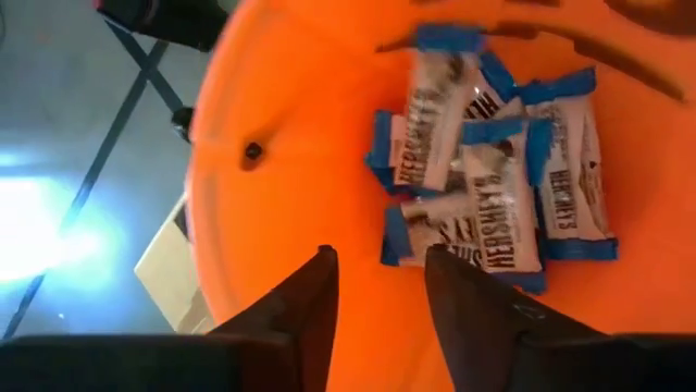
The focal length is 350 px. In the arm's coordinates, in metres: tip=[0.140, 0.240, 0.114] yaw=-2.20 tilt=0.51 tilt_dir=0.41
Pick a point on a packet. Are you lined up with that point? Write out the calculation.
Packet: at (581, 237)
Going straight down, the gripper lands at: (447, 217)
Offset right in the image ≈ 0.067 m
Offset up in the image ≈ -0.008 m
Image right, in the arm's axes = (cos(yaw), sin(yaw)) = (cos(-2.20), sin(-2.20)) = (-0.589, -0.808)
Image up, in the arm's axes = (-sin(yaw), cos(yaw)) = (0.808, -0.589)
Move = offset right × image right + offset up × image up = 0.067 × (-0.589, -0.808) + (-0.008) × (0.808, -0.589) = (-0.046, -0.049) m
Goal = tip + move = (0.140, 0.240) + (-0.046, -0.049) = (0.094, 0.191) m
Length of the move = √((-0.046)² + (-0.049)²) = 0.067 m
Lined up (within 0.02 m)? 0.067 ≥ 0.02, so no
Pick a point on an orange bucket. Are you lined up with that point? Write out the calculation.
Orange bucket: at (300, 81)
Going straight down, the gripper lands at: (447, 217)
Offset right in the image ≈ -0.045 m
Offset up in the image ≈ 0.063 m
Image right, in the arm's axes = (cos(yaw), sin(yaw)) = (cos(-2.20), sin(-2.20)) = (-0.589, -0.808)
Image up, in the arm's axes = (-sin(yaw), cos(yaw)) = (0.808, -0.589)
Move = offset right × image right + offset up × image up = -0.045 × (-0.589, -0.808) + 0.063 × (0.808, -0.589) = (0.077, -0.001) m
Goal = tip + move = (0.140, 0.240) + (0.077, -0.001) = (0.217, 0.239) m
Length of the move = √(0.077² + (-0.001)²) = 0.077 m
Lined up (within 0.02 m)? 0.077 ≥ 0.02, so no
